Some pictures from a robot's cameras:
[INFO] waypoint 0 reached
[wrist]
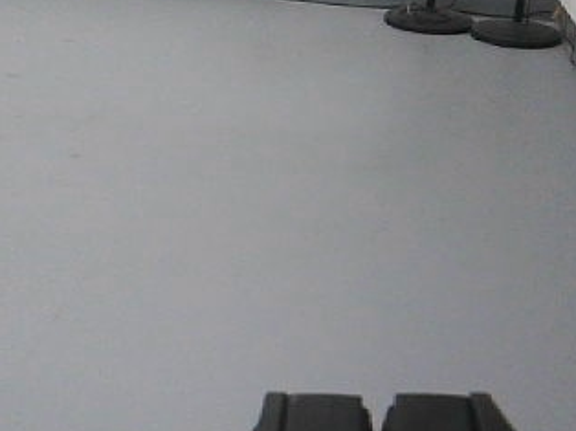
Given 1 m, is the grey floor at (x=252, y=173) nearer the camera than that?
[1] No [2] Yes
1
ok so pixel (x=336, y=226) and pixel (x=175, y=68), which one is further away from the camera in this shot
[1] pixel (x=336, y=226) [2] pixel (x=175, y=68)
2
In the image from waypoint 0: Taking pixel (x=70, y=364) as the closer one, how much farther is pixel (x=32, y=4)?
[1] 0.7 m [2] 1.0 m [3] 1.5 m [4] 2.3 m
4
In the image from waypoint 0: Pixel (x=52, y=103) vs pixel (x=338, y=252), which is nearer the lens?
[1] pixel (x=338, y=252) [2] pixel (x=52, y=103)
1
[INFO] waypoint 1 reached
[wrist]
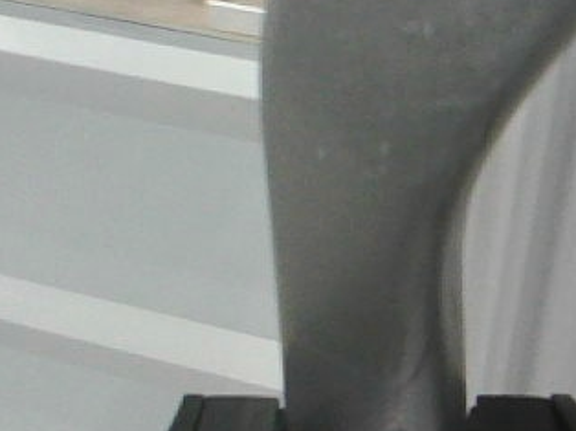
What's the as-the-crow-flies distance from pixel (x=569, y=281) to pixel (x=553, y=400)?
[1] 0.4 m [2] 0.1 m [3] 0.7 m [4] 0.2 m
2
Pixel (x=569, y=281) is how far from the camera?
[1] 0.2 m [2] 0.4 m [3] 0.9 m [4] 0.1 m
1
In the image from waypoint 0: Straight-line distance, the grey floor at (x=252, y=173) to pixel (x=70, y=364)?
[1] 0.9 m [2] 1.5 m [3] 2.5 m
1
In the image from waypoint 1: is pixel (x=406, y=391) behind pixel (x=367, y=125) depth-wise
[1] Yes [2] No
1
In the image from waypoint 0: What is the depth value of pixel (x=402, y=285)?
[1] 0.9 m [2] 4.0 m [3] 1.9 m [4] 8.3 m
3
